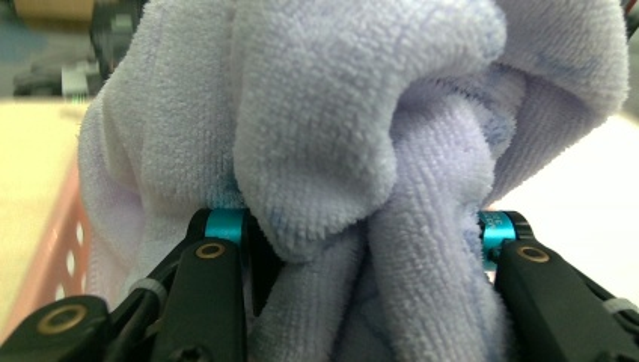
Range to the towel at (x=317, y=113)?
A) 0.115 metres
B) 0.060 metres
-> B
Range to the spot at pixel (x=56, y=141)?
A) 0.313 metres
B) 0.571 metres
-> A
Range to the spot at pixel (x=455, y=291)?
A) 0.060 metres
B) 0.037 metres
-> A
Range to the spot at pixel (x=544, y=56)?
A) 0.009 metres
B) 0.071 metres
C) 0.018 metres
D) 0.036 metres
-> B
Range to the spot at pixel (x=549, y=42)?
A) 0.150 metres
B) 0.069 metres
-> B
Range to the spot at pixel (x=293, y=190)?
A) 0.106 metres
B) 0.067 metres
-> B
